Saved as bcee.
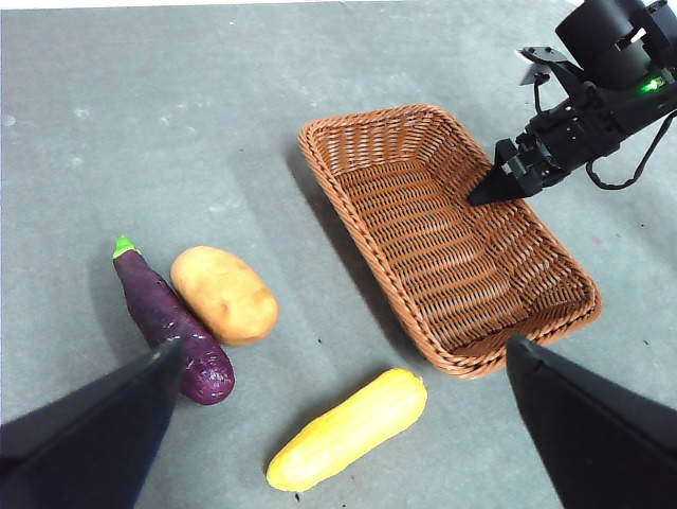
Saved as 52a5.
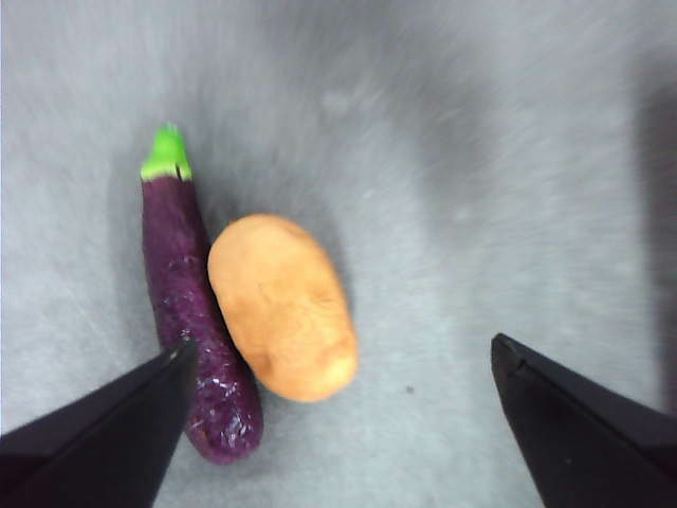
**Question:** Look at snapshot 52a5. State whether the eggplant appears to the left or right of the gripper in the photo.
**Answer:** left

